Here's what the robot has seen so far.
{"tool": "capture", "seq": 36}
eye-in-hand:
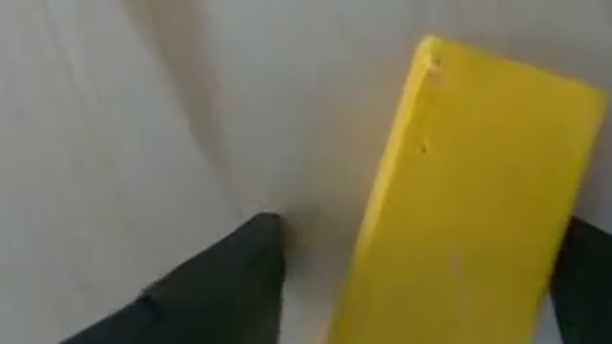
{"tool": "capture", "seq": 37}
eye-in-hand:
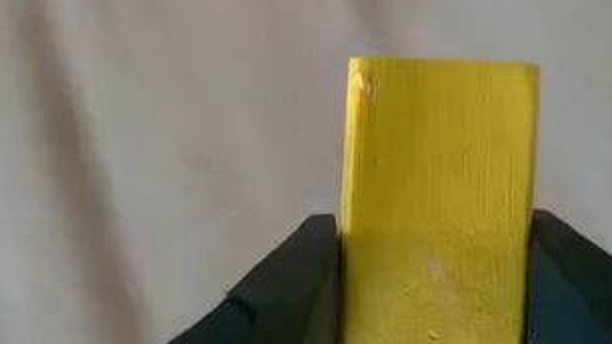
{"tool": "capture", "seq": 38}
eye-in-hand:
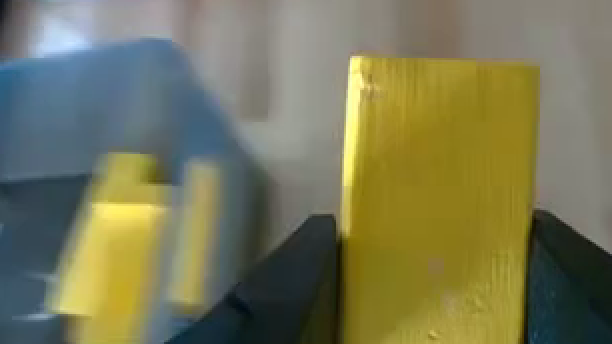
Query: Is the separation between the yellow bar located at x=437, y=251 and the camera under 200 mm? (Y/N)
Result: Y
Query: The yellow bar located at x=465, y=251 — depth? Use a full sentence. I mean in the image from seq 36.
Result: The camera is separated from the yellow bar located at x=465, y=251 by 90 mm.
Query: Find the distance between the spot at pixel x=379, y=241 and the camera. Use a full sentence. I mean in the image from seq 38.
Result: Looking through the camera, the spot at pixel x=379, y=241 is about 94 mm away.
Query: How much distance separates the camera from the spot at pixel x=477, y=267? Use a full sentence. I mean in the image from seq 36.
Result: Relative to the camera, the spot at pixel x=477, y=267 sits at a depth of 90 mm.
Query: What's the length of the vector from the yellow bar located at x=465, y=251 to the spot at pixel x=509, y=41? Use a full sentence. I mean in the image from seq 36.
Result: Measured point to point, the yellow bar located at x=465, y=251 and the spot at pixel x=509, y=41 are 36 mm apart.
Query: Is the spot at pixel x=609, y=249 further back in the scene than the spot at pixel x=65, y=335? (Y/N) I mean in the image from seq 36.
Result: N
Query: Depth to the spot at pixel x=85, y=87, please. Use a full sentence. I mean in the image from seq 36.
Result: As far as I can tell, the spot at pixel x=85, y=87 is 109 mm from the camera.
